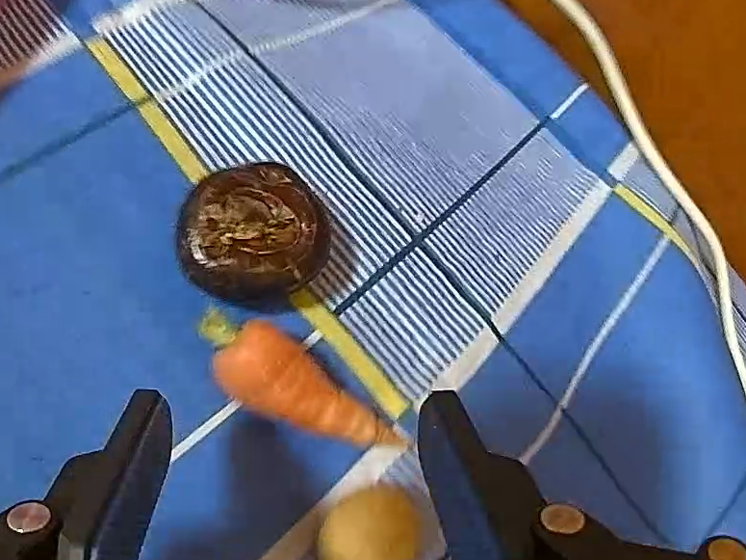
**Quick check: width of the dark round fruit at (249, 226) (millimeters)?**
43 millimeters

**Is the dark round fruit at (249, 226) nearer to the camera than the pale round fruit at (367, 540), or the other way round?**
the pale round fruit

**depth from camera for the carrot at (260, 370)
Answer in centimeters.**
14.7 centimeters

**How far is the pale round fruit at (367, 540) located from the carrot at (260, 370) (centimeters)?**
5.2 centimeters

